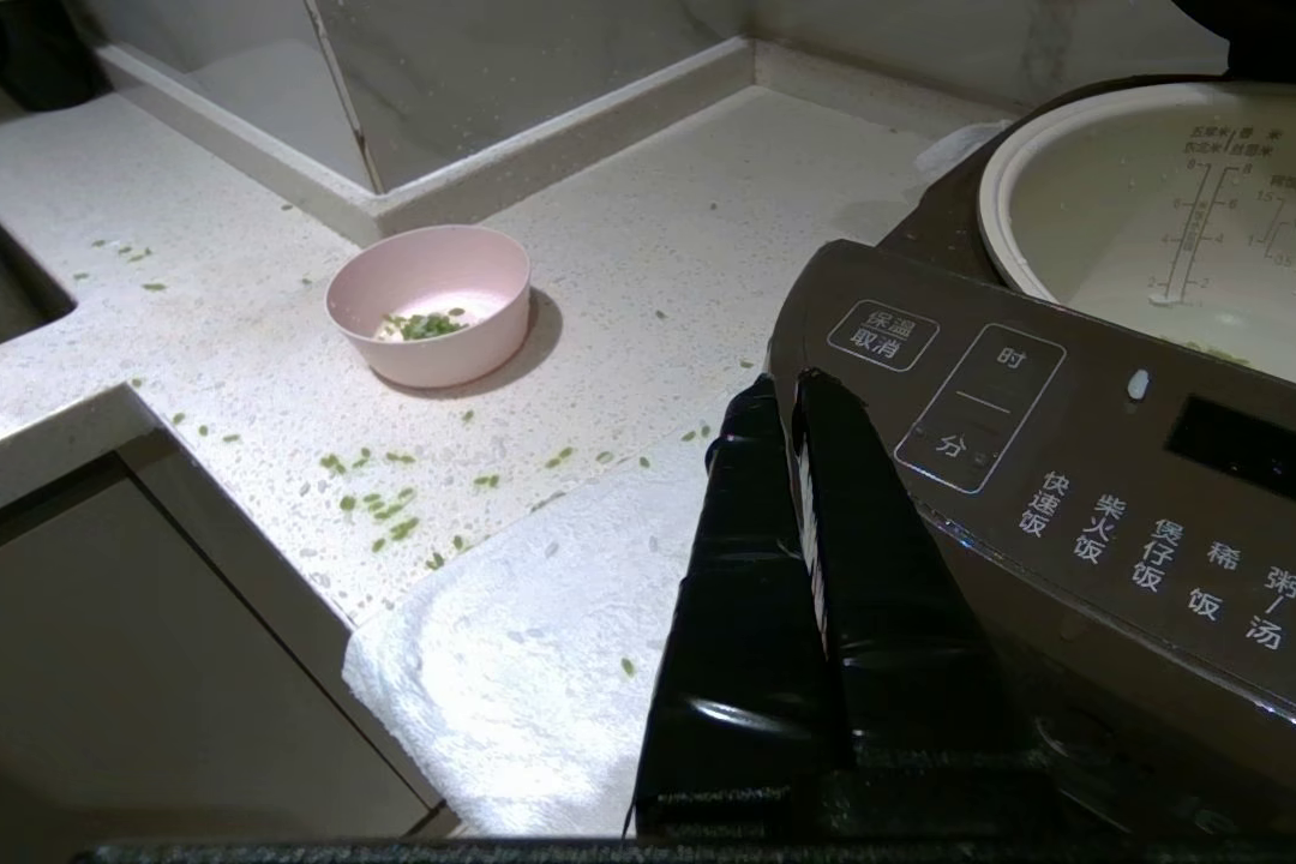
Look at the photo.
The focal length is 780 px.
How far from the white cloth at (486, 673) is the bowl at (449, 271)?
28.6 cm
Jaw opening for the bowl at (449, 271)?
11.8 cm
